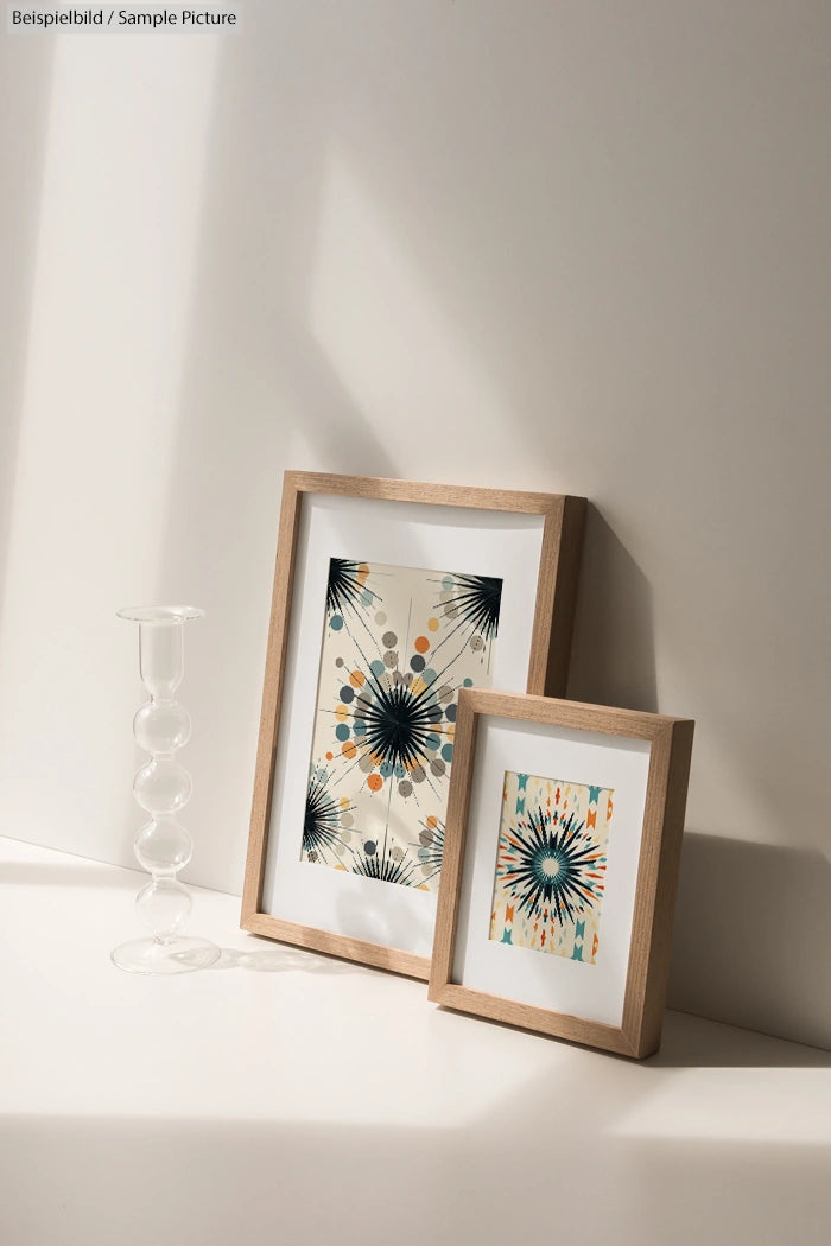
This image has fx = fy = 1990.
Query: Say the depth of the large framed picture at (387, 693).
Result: I'd estimate 1378 mm.
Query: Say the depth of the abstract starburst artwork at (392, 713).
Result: I'd estimate 1377 mm.
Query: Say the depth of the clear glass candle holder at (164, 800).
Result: I'd estimate 1361 mm.
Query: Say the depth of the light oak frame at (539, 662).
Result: I'd estimate 1310 mm.
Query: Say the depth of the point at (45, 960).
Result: I'd estimate 1339 mm.
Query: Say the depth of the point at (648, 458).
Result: I'd estimate 1314 mm.
